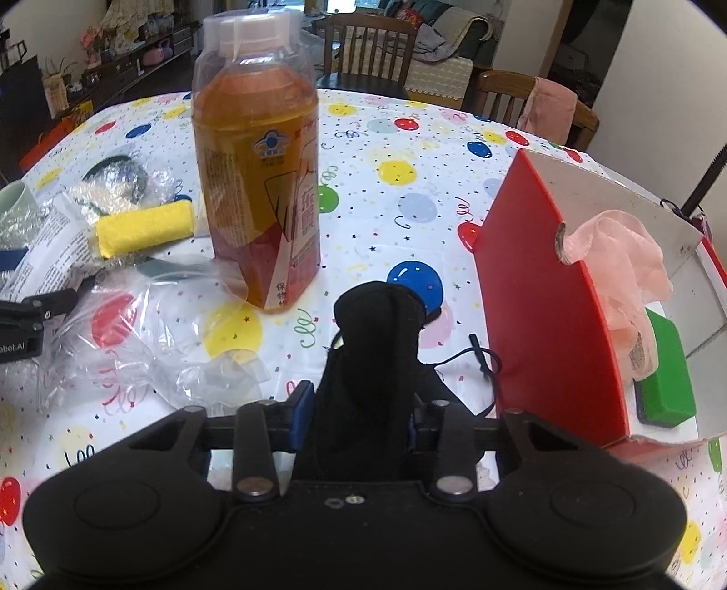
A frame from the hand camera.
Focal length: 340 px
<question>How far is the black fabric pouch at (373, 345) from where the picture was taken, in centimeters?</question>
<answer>14.5 cm</answer>
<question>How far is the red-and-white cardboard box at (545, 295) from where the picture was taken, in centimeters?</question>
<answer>16.5 cm</answer>
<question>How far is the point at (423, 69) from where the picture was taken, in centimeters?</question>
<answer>137.1 cm</answer>
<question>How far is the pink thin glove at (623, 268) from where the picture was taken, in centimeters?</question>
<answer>16.3 cm</answer>
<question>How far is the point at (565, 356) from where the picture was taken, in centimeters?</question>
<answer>14.0 cm</answer>
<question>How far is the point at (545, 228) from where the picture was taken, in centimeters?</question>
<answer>17.0 cm</answer>
